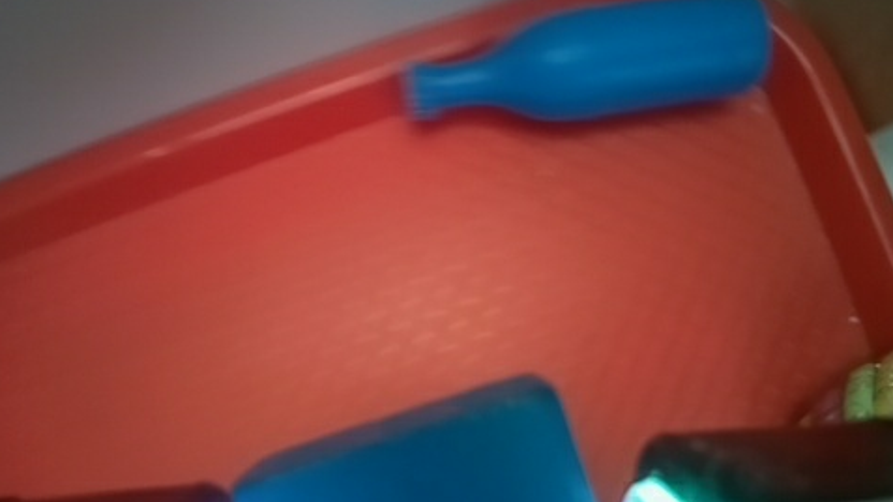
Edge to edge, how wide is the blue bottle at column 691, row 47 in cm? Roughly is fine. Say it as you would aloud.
three centimetres
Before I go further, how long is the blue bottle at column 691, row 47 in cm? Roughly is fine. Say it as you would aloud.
eleven centimetres
